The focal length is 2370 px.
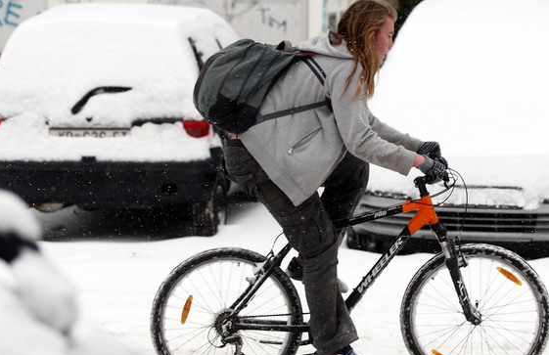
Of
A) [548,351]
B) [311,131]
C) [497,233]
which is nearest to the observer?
[311,131]

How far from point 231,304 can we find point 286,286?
0.25 metres

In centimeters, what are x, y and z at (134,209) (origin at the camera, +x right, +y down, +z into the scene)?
(-113, 26, 1915)

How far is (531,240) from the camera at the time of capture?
14458 mm

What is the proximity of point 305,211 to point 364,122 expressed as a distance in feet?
1.69

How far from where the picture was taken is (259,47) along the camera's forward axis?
934cm

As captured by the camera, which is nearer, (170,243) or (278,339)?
(278,339)

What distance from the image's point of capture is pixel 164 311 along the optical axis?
32.6 feet

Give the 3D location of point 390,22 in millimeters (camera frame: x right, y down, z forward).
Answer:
(453, -605, 9230)

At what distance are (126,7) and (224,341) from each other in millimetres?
8224

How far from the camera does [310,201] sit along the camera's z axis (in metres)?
9.39

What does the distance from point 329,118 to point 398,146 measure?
291 mm

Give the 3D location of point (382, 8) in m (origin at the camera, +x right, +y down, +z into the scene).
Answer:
(0.41, -0.65, 9.12)

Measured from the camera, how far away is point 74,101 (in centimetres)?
1603

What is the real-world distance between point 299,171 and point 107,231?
8.95m

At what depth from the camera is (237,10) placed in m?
33.7

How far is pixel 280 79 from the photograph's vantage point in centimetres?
926

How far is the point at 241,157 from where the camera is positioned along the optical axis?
30.8 ft

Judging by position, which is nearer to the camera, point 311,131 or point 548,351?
point 311,131

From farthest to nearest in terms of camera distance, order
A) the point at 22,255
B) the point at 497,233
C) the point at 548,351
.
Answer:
the point at 497,233 > the point at 548,351 > the point at 22,255

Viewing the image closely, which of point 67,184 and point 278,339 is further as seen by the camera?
point 67,184

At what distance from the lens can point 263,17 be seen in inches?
1331

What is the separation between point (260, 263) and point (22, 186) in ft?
21.3
